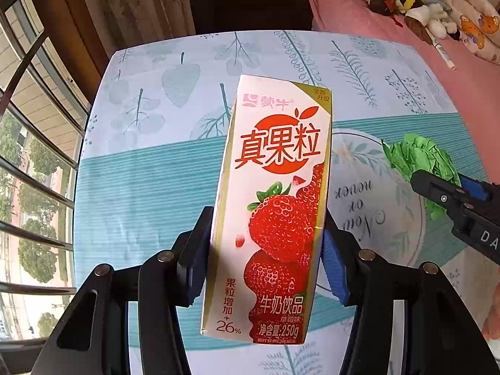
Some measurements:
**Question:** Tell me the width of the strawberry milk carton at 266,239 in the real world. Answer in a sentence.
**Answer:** The true width of the strawberry milk carton at 266,239 is 47 mm.

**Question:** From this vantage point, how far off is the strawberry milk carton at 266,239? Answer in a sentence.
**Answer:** Seen from the camera, the strawberry milk carton at 266,239 lies at a depth of 91 mm.

